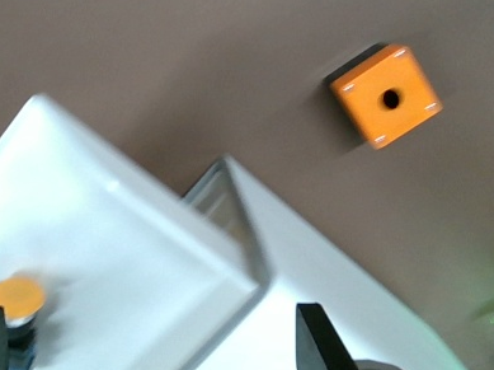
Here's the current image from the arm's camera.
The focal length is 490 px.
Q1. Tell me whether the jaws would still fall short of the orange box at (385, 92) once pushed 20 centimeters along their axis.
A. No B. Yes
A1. B

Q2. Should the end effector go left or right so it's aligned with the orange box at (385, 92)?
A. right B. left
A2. A

